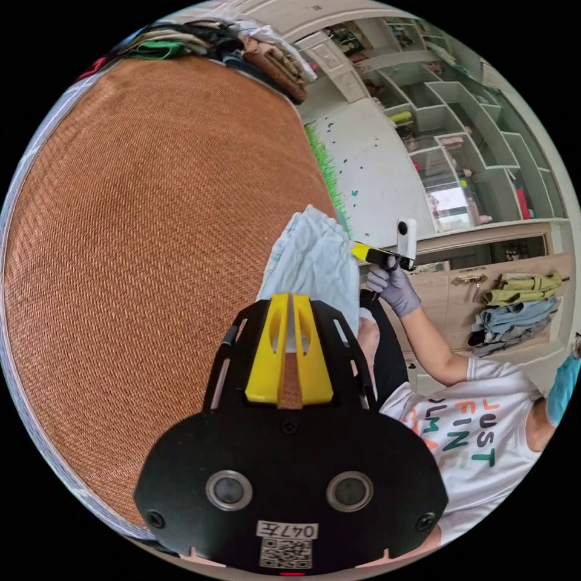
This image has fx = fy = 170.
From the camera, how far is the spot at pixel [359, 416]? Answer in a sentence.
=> Seen from the camera, the spot at pixel [359, 416] lies at a depth of 4.9 centimetres.
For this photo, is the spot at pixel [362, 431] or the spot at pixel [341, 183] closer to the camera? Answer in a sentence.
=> For the spot at pixel [362, 431] versus the spot at pixel [341, 183], closer to the camera is the spot at pixel [362, 431].
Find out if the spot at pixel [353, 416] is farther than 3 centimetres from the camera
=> Yes
